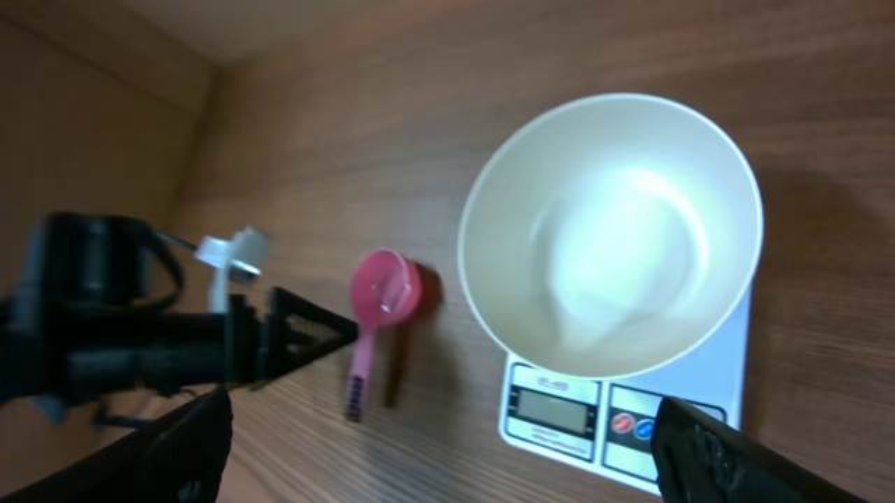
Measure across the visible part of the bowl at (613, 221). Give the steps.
True span: about 16.6 cm
Edge pixels: (459, 236), (761, 236)
Span in the image = 761 - 459 = 302 px
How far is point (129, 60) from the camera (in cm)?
74.2
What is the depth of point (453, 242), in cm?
43.6
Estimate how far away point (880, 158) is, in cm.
27.1
